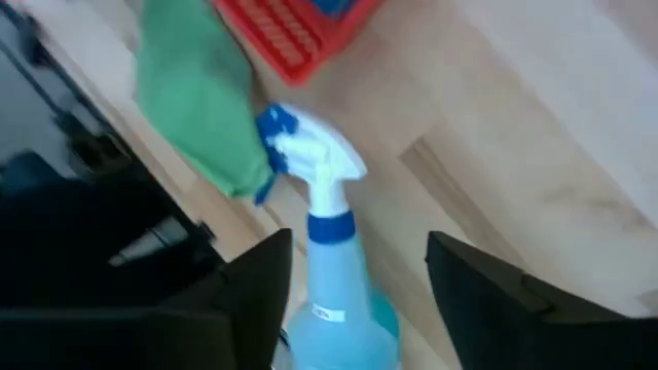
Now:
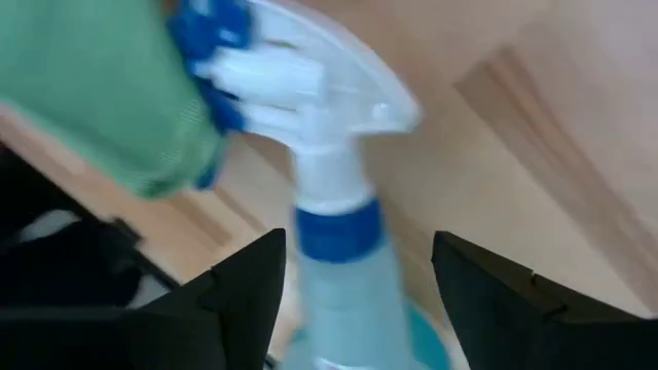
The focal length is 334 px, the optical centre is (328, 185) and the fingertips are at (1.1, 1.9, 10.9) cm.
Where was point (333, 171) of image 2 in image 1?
[328, 195]
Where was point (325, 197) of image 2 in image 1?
[323, 209]
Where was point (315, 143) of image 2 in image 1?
[320, 181]
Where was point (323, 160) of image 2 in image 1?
[324, 190]
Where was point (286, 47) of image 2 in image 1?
[310, 135]
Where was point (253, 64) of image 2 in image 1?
[294, 141]
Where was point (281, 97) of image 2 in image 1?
[305, 157]
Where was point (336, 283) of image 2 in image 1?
[327, 256]
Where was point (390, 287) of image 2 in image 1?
[357, 261]
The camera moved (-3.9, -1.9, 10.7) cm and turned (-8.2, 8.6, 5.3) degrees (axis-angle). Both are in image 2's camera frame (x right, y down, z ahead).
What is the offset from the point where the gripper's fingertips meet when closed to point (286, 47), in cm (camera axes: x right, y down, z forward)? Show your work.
Same point in image 1: (310, 135)
Lens distortion: small
With the camera's turn undone = (310, 135) rotated by (8.2, -8.6, -5.3) degrees = (250, 87)
Disparity in y = 87 - 47 = 40 px
Pixels from centre = 87 - 185 = -98 px
Depth = (focal length * move down - pixels from centre * move ahead) / disparity = (334 * (-1.9) - (-98) * 10.7) / 40 = (-634.6 - (-1048.6)) / 40 = 414 / 40 = 10.3 cm
Right of the camera = (x - centre x) * depth / focal length = (286 - 328) * 10.3 / 334 = -1.3 cm
Down from the camera = (y - centre y) * depth / focal length = (47 - 185) * 10.3 / 334 = -4.3 cm
Offset = (right, down, depth) - fingertips = (-1.3, -4.3, 10.3) - (1.1, 1.9, 10.9) = (-2.4, -6.2, -0.6) cm
Between the fingers? no
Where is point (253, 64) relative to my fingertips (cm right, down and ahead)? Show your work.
Same point in image 1: (294, 141)
Lens distortion: small
With the camera's turn undone = (294, 141) rotated by (8.2, -8.6, -5.3) degrees = (234, 95)
Disparity in y = 95 - 64 = 31 px
Pixels from centre = 95 - 185 = -90 px
Depth = (focal length * move down - pixels from centre * move ahead) / disparity = (334 * (-1.9) - (-90) * 10.7) / 31 = (-634.6 - (-963)) / 31 = 328.4 / 31 = 10.6 cm
Right of the camera = (x - centre x) * depth / focal length = (253 - 328) * 10.6 / 334 = -2.4 cm
Down from the camera = (y - centre y) * depth / focal length = (64 - 185) * 10.6 / 334 = -3.8 cm
Offset = (right, down, depth) - fingertips = (-2.4, -3.8, 10.6) - (1.1, 1.9, 10.9) = (-3.5, -5.7, -0.3) cm
Between the fingers? no
